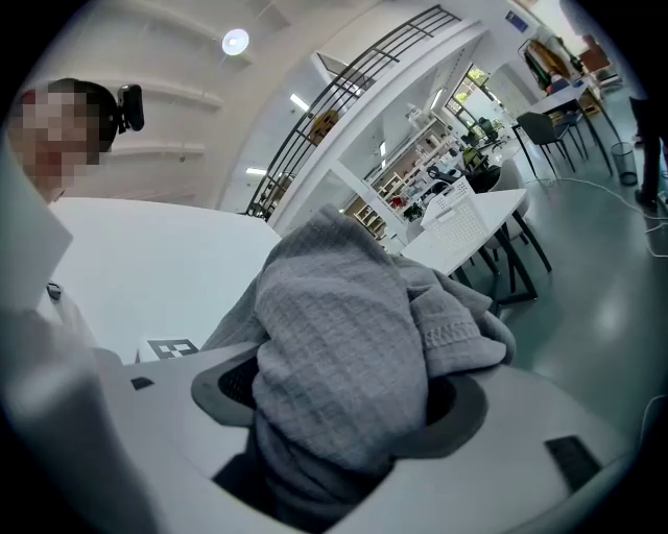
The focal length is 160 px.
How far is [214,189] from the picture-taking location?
419.4cm

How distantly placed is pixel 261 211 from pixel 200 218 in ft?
11.258

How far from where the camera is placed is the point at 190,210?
1172mm

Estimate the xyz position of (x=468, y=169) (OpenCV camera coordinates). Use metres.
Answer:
(2.169, -1.526, 1.830)

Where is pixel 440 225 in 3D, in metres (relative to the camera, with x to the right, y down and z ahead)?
(0.503, -0.181, 0.638)

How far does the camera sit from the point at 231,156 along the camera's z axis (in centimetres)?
362.7

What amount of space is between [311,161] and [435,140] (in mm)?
2568

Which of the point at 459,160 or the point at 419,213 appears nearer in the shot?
the point at 459,160

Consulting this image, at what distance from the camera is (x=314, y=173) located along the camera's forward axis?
3.177m

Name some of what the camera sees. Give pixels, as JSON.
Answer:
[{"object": "garment", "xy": [344, 355]}]

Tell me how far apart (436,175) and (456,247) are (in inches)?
67.73

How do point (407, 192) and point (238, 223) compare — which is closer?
point (238, 223)

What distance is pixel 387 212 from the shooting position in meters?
3.090

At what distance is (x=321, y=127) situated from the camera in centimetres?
304.5

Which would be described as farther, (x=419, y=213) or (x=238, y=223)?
(x=419, y=213)

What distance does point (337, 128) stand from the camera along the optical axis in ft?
8.492

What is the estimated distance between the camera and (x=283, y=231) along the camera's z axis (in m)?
4.024

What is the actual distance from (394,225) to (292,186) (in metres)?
2.438
